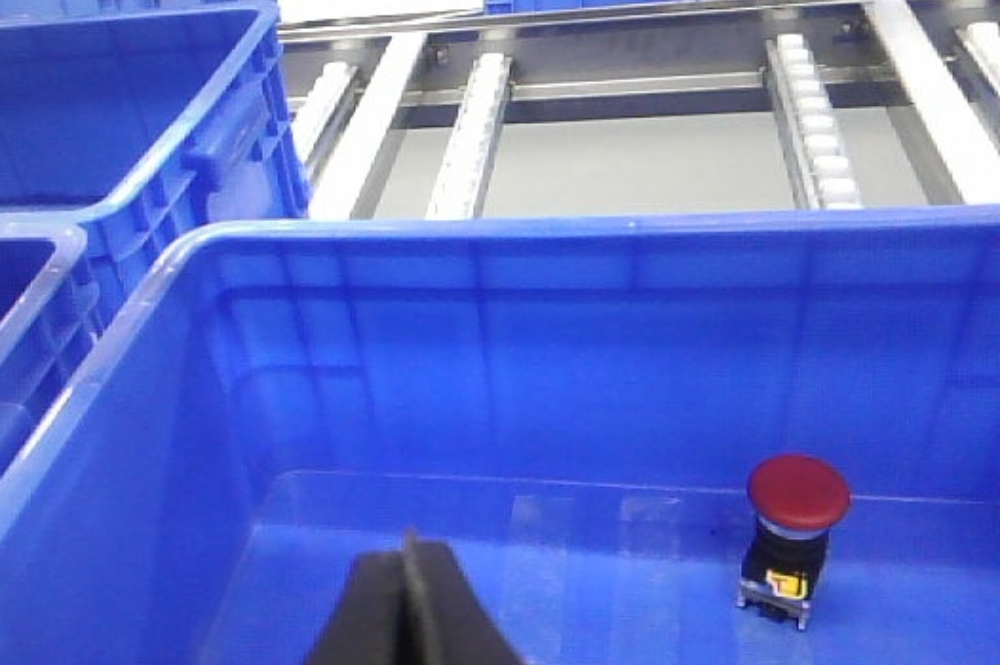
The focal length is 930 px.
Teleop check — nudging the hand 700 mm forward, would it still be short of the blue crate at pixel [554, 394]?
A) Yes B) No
B) No
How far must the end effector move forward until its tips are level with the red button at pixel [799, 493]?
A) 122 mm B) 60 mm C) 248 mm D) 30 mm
C) 248 mm
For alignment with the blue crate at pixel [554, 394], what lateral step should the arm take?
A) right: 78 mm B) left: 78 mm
A) right: 78 mm
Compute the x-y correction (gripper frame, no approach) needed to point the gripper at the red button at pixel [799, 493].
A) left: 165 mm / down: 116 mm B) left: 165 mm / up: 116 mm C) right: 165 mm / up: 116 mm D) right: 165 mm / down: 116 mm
D) right: 165 mm / down: 116 mm
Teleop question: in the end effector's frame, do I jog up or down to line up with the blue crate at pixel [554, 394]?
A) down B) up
A) down
